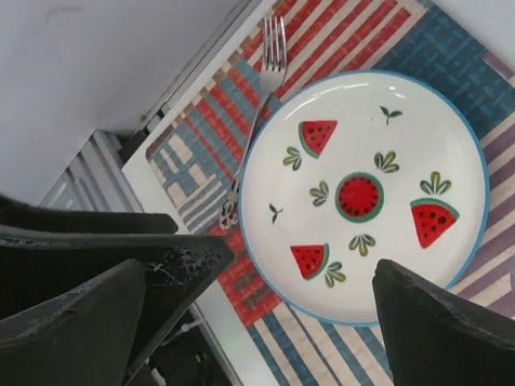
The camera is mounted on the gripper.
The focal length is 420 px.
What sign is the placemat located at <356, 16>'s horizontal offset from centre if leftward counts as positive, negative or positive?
negative

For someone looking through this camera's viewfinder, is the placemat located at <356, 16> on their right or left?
right

